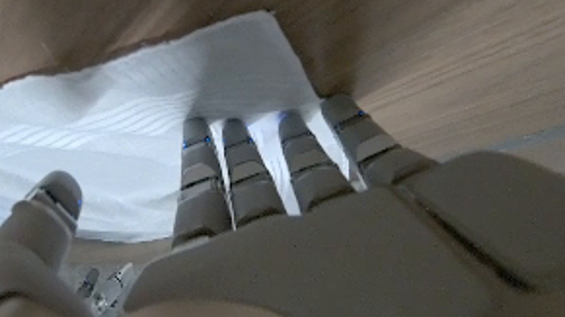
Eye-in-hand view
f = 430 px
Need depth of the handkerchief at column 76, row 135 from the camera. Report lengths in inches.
~7.9 inches
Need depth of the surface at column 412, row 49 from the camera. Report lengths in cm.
~16.5 centimetres
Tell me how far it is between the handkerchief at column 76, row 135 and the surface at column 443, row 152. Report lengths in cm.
~21.9 centimetres
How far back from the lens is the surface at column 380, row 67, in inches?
~6.9 inches
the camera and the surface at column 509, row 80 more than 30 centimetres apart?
No
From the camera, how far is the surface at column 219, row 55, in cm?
~14.5 centimetres
